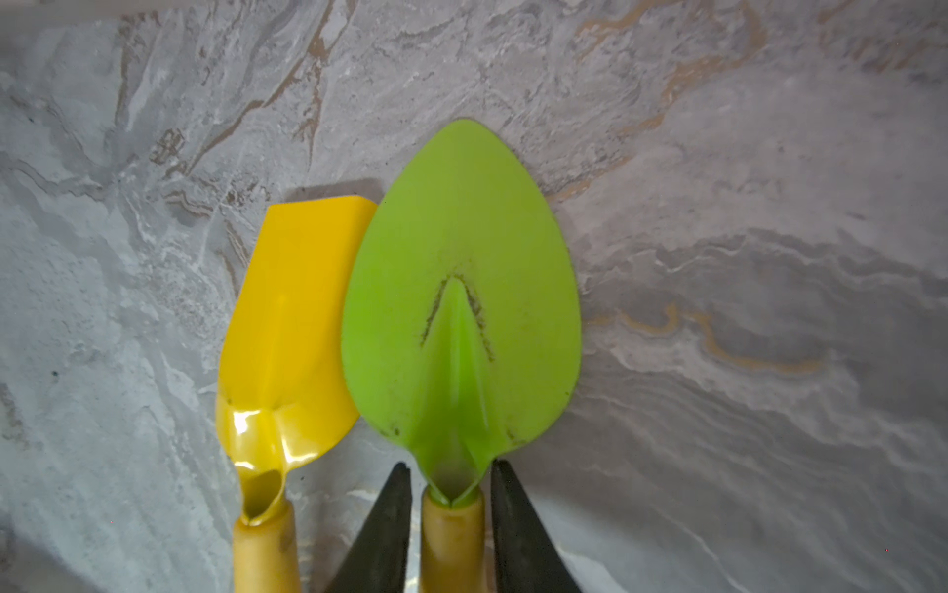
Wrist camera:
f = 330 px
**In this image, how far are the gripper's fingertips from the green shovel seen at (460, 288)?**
5.2 cm

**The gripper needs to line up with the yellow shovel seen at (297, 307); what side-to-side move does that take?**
5.2 cm left

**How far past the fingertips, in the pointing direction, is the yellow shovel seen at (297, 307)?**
3.2 cm

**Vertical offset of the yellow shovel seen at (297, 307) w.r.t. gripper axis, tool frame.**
3.5 cm up

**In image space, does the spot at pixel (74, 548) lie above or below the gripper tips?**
below

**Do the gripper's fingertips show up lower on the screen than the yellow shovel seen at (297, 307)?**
yes

